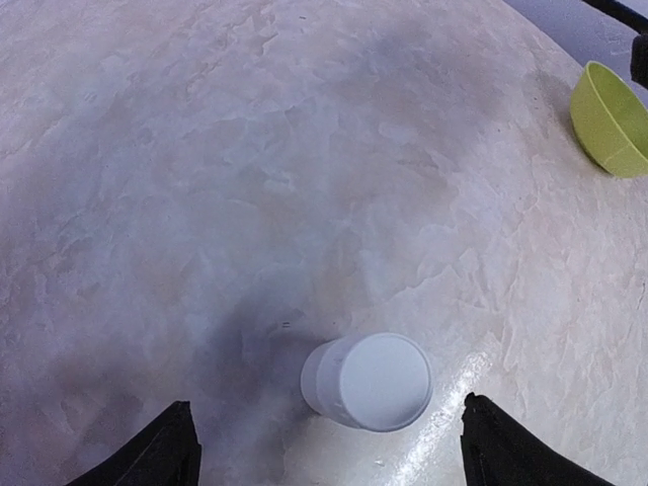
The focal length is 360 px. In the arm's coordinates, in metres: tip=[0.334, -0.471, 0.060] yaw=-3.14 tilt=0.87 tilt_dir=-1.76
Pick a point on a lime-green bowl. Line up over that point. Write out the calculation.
Lime-green bowl: pixel (609, 113)
Where the gripper would land: (329, 420)
Error right in the picture ≈ 0.216 m
Error up in the picture ≈ 0.171 m
Picture right, in the arm's axes = (cos(yaw), sin(yaw)) = (cos(-3.14), sin(-3.14)) = (-1.000, -0.002)
Picture up, in the arm's axes = (-sin(yaw), cos(yaw)) = (0.002, -1.000)
Move = error right * picture right + error up * picture up = 0.216 * (-1.000, -0.002) + 0.171 * (0.002, -1.000) = (-0.216, -0.171) m
New position = tip + move = (0.334, -0.471) + (-0.216, -0.171) = (0.118, -0.642) m
Length of the move = sqrt((-0.216)^2 + (-0.171)^2) = 0.275 m
Lined up before moving (within 0.02 m)? 0.275 >= 0.02, so no
